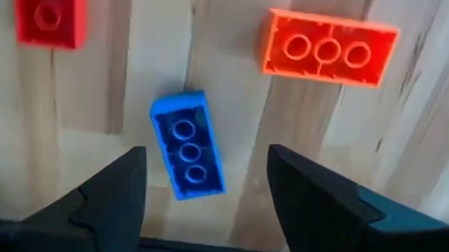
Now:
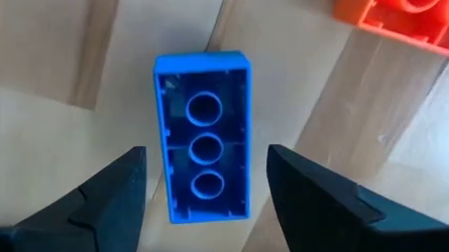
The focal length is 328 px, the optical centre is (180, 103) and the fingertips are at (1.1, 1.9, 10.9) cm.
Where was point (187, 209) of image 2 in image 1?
[185, 190]
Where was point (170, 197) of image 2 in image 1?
[174, 183]
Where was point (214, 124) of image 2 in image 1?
[191, 137]
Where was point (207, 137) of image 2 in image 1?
[189, 145]
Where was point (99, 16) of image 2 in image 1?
[116, 79]
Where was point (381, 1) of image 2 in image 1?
[273, 57]
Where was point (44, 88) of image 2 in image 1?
[91, 125]
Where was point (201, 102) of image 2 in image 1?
[181, 126]
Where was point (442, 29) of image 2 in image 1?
[319, 65]
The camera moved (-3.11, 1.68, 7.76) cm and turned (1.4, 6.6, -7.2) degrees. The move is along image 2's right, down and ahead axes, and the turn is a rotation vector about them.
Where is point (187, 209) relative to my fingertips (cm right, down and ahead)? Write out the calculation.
Same point in image 1: (185, 190)
Lens distortion: small
Corrected for the turn = (185, 190) rotated by (-1.4, -6.6, 7.2) degrees = (135, 197)
Parallax in x = 135 − 187 = -52 px
Pixels from centre = 135 − 180 = -45 px
Depth = (focal length × move right − pixels from centre × move ahead) / parallax = (328 × (-3.11) − (-45) × 7.76) / (-52) = (-1020.08 − (-349.2)) / (-52) = -670.88 / (-52) = 12.9 cm
Right of the camera = (x − centre x) × depth / focal length = (187 − 180) × 12.9 / 328 = 0.3 cm
Down from the camera = (y − centre y) × depth / focal length = (209 − 103) × 12.9 / 328 = 4.2 cm
From the fingertips = (right, down, depth) − fingertips = (0.3, 4.2, 12.9) − (1.1, 1.9, 10.9) = (-0.8, 2.3, 2.0) cm
Would the fingertips close on that exact spot? no
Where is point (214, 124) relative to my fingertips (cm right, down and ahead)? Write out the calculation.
Same point in image 1: (191, 137)
Lens distortion: small
Corrected for the turn = (191, 137) rotated by (-1.4, -6.6, 7.2) degrees = (148, 144)
Parallax in x = 148 − 214 = -66 px
Pixels from centre = 148 − 180 = -32 px
Depth = (focal length × move right − pixels from centre × move ahead) / parallax = (328 × (-3.11) − (-32) × 7.76) / (-66) = (-1020.08 − (-248.32)) / (-66) = -771.76 / (-66) = 11.7 cm
Right of the camera = (x − centre x) × depth / focal length = (214 − 180) × 11.7 / 328 = 1.2 cm
Down from the camera = (y − centre y) × depth / focal length = (124 − 103) × 11.7 / 328 = 0.7 cm
From the fingertips = (right, down, depth) − fingertips = (1.2, 0.7, 11.7) − (1.1, 1.9, 10.9) = (0.1, -1.2, 0.8) cm
Would the fingertips close on that exact spot? maybe
